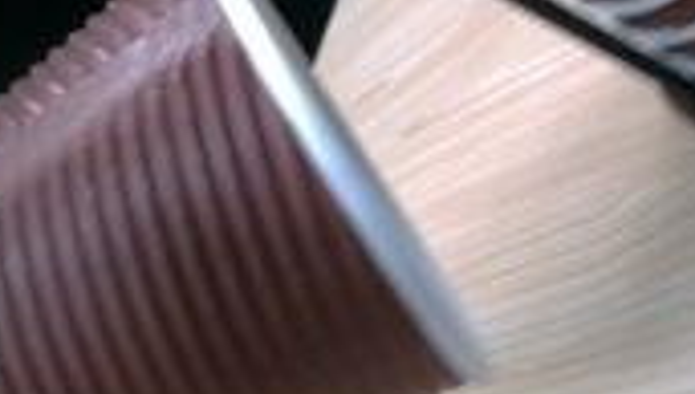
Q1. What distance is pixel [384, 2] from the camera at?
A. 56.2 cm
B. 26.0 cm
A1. A

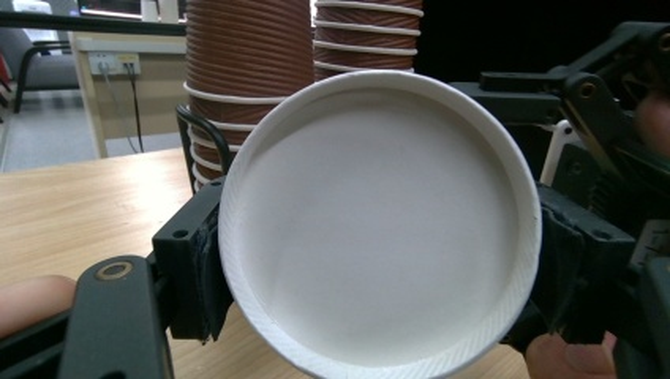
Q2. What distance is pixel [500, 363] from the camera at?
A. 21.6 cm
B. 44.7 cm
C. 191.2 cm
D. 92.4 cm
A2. A

